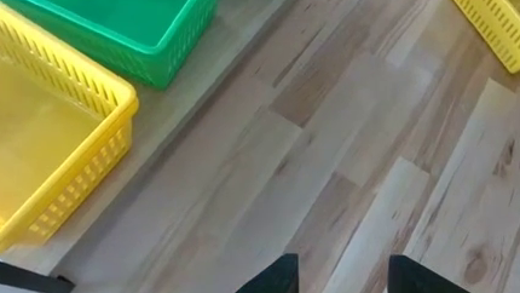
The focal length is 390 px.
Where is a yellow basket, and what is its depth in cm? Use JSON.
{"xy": [30, 110], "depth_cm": 26.5}
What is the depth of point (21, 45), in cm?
24.4
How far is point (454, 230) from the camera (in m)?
0.360
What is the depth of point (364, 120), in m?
0.378
